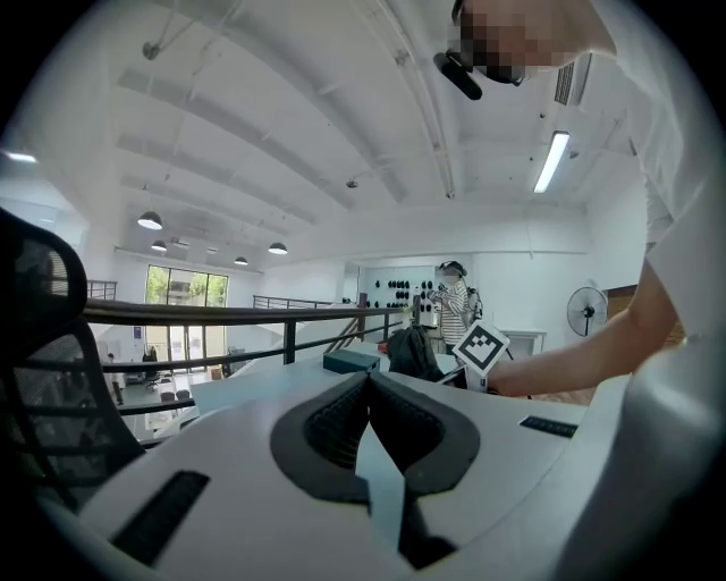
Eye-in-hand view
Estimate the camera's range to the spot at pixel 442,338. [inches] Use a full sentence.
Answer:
Along the camera's viewing axis, the spot at pixel 442,338 is 71.6 inches out.
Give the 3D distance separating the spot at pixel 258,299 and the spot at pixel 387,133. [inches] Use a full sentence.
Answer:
Taking depth into account, the spot at pixel 258,299 and the spot at pixel 387,133 are 252.3 inches apart.
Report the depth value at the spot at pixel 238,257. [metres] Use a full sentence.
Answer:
From the lens, the spot at pixel 238,257 is about 5.313 metres away.
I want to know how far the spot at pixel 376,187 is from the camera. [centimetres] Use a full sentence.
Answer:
The z-distance from the camera to the spot at pixel 376,187 is 342.5 centimetres.
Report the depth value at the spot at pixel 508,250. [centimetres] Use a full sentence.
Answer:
The camera is separated from the spot at pixel 508,250 by 261.6 centimetres.
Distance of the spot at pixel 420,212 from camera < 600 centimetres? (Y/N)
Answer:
Y.
